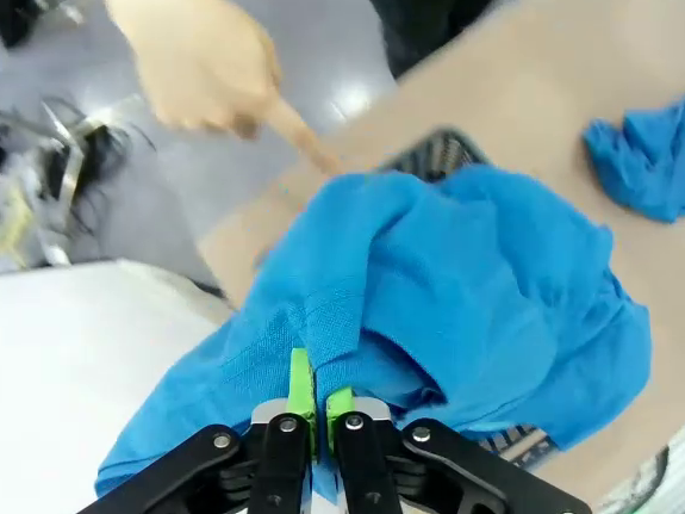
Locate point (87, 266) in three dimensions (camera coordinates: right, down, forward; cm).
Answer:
(-86.9, 3.2, 130.0)

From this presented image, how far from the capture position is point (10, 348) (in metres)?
0.724

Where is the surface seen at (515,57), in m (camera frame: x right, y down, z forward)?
(0.213, -0.244, 0.465)

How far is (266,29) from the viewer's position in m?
1.449

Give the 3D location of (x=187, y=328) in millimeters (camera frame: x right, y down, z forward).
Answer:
(-472, 218, 1251)

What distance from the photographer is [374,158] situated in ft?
1.597

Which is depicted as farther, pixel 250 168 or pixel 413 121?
pixel 250 168

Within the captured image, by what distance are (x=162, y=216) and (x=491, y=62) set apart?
1330 mm

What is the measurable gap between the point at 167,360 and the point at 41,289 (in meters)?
0.436

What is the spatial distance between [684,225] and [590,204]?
0.145m

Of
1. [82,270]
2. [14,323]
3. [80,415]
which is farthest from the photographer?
[82,270]

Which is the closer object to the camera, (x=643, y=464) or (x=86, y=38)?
(x=643, y=464)

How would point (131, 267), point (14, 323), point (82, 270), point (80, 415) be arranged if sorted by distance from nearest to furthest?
1. point (80, 415)
2. point (14, 323)
3. point (82, 270)
4. point (131, 267)

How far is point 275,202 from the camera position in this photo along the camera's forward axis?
50.6 centimetres

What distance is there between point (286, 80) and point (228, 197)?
0.460 metres

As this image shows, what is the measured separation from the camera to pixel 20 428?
55.5 centimetres

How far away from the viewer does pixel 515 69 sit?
464 millimetres

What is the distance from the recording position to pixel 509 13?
46.7 centimetres

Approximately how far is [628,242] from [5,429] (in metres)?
0.964

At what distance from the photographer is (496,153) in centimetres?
46.6

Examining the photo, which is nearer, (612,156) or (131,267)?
(612,156)

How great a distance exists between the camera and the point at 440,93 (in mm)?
479

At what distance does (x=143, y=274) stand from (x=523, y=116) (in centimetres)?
137.2
